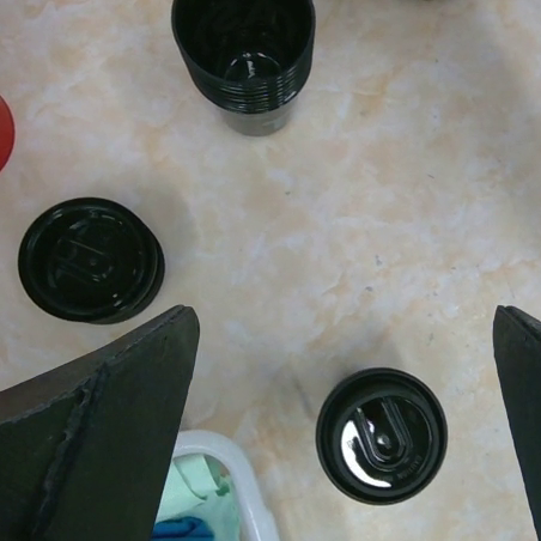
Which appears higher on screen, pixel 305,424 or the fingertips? the fingertips
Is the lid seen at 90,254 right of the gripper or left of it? left
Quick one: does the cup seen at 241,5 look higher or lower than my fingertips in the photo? higher
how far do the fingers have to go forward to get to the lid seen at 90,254 16.4 cm
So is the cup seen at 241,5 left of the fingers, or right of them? left
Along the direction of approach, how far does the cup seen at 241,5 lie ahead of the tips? 28.5 cm
